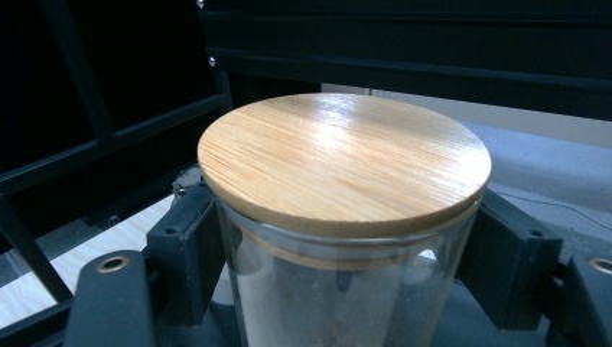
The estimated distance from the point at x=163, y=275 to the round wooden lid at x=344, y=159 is 5 cm.
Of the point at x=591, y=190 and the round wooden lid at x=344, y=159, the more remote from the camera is the point at x=591, y=190.
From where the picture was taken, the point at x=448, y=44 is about 19 cm away.
